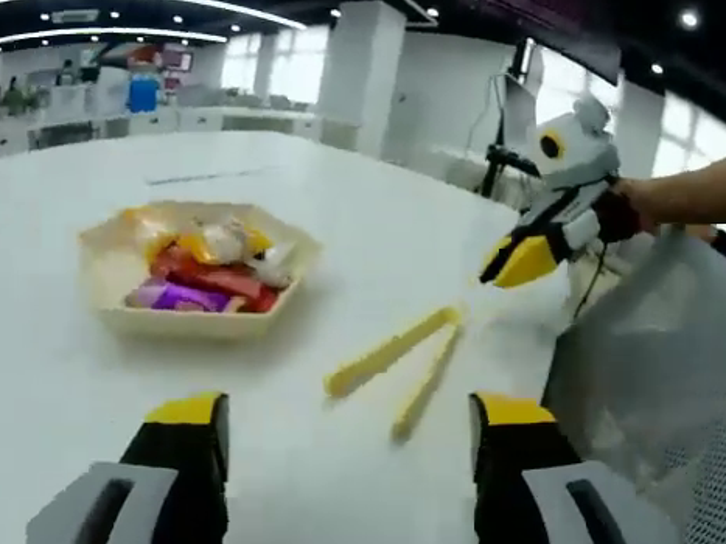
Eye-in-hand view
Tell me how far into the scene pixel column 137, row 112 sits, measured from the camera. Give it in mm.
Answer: Approximately 1743 mm.
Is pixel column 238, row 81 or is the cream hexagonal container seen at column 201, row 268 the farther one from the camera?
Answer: Pixel column 238, row 81.
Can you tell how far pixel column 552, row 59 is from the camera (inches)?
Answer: Approximately 120.6 in.
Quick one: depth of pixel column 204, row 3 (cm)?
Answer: Approximately 319.0 cm.
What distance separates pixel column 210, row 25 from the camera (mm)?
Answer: Approximately 4189 mm.
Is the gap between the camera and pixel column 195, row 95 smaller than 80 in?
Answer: No.
